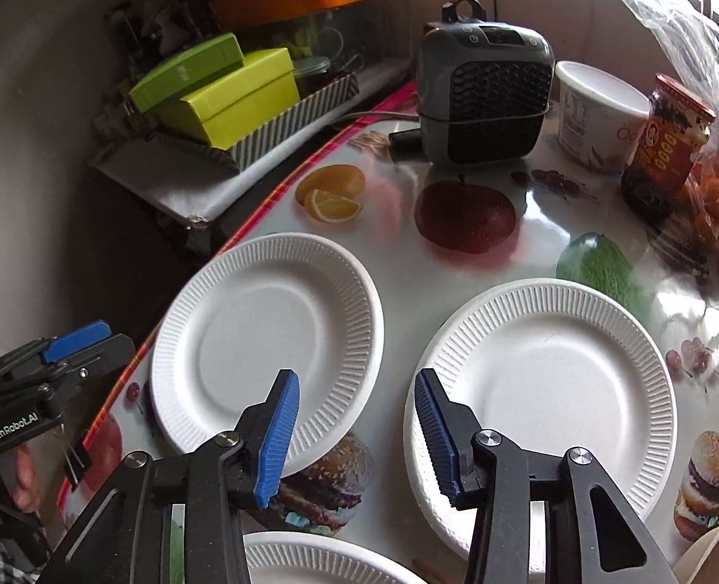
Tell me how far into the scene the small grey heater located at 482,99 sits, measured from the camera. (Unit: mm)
Approx. 190 mm
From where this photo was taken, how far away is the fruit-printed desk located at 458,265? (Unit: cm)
Approx. 21.2 cm
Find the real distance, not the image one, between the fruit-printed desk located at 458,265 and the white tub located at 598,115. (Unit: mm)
Approx. 208 mm
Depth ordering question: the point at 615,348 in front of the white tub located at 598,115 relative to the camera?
Yes
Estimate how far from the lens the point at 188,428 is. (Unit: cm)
Approx. 17.0 cm
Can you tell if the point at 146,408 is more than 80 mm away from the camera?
Yes
